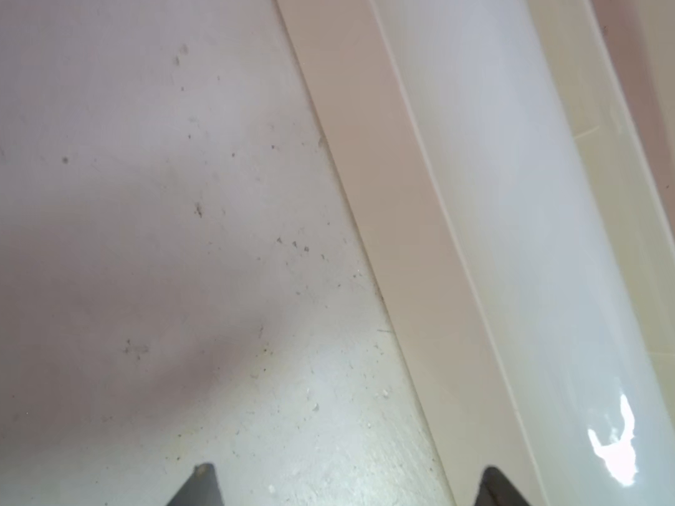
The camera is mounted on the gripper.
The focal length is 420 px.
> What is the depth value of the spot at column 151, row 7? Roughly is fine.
~160 mm
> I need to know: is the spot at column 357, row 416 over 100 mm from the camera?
Yep
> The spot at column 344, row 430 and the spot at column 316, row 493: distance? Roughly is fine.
~23 mm
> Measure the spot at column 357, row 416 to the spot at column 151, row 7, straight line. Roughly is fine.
~169 mm
